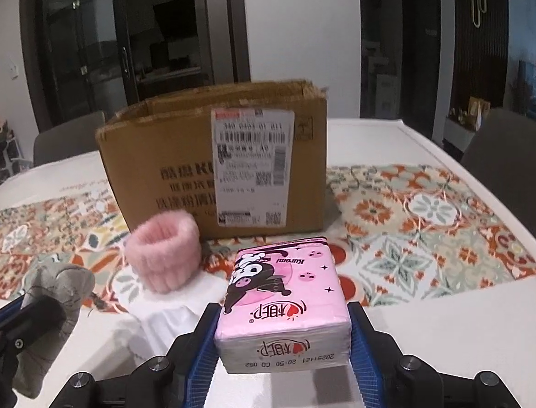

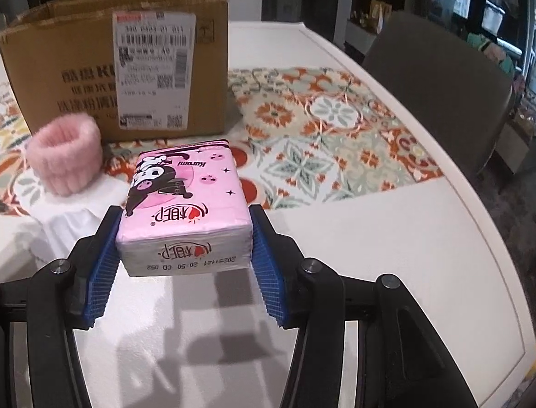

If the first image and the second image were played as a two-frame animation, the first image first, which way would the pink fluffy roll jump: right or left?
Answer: left
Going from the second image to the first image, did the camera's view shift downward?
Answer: no
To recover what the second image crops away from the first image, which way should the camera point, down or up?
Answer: up
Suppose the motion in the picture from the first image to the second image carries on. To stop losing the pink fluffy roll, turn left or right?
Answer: left
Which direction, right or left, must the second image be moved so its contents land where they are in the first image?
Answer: right
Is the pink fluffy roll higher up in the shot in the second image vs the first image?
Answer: yes
